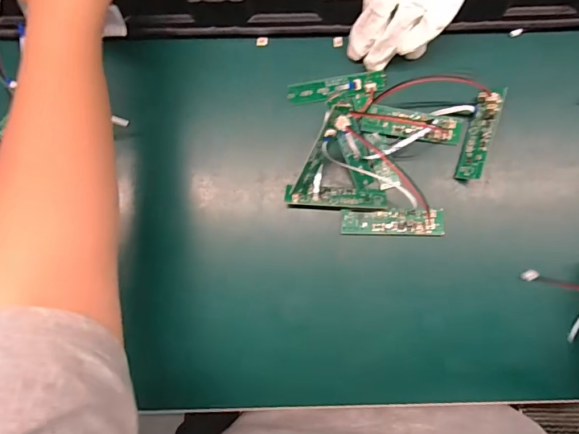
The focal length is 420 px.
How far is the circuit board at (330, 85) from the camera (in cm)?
36.1
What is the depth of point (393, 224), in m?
0.34
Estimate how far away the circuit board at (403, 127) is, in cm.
35.2
